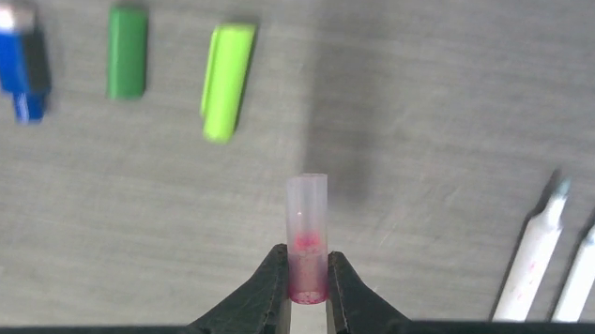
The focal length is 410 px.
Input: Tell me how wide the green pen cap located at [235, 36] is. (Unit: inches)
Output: 0.5
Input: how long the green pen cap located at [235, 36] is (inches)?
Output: 1.7
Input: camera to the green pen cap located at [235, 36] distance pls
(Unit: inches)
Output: 5.3
